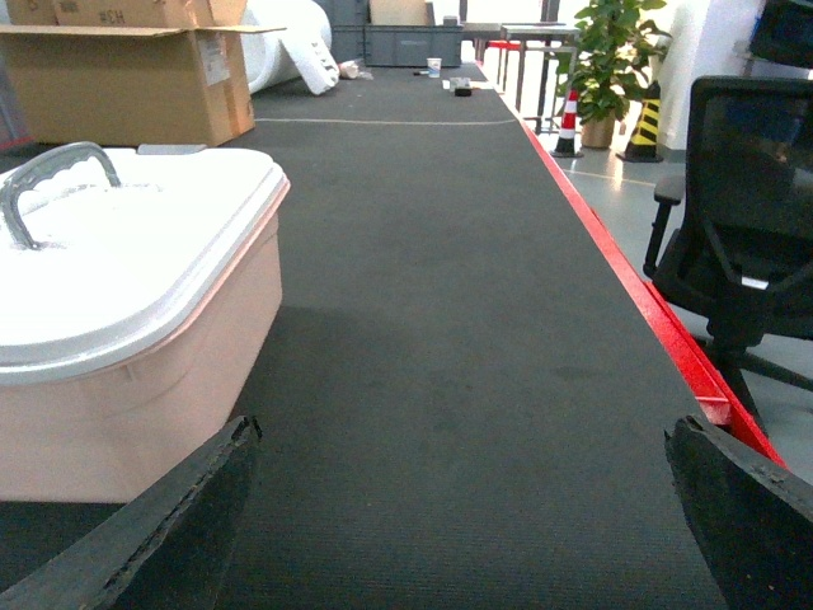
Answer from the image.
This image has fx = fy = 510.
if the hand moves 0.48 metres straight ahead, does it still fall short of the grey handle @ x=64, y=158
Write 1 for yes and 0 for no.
0
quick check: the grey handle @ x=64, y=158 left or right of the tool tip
left
